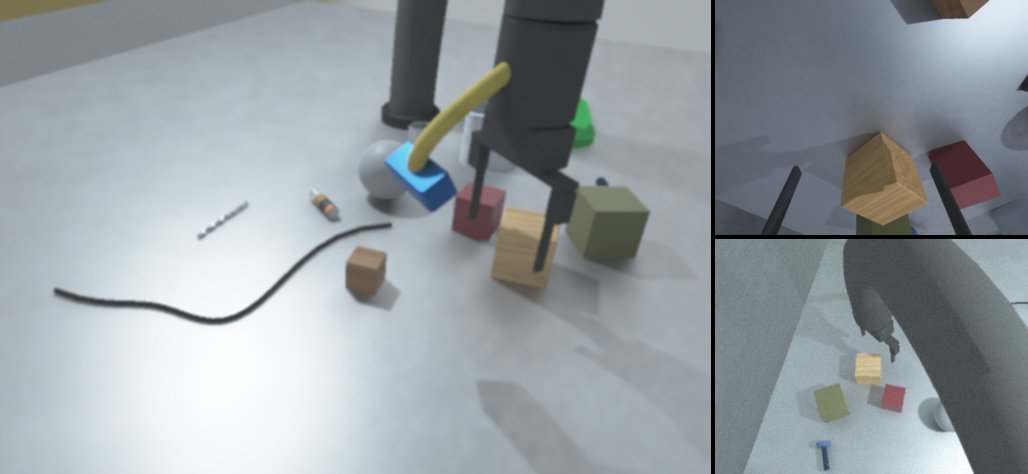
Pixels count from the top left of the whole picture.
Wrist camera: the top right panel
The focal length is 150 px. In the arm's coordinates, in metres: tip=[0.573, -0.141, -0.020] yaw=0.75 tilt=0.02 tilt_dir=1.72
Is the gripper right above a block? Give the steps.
Block: pixel (965, 175)
Spot straight below the gripper: (865, 126)
Gap right in the picture ≈ 0.087 m
Gap up in the picture ≈ -0.031 m
Picture right, in the arm's axes = (cos(yaw), sin(yaw)) = (cos(0.75), sin(0.75)) = (0.732, 0.682)
Picture up, in the arm's axes = (-sin(yaw), cos(yaw)) = (-0.682, 0.732)
Move = gap right × picture right + gap up × picture up = 0.087 × (0.732, 0.682) + (-0.031) × (-0.682, 0.732) = (0.085, 0.037) m
New position = tip + move = (0.573, -0.141) + (0.085, 0.037) = (0.658, -0.104) m
Distance to move = √(0.085² + 0.037²) = 0.093 m
Lined up (within 0.02 m)? 0.093 ≥ 0.02, so no
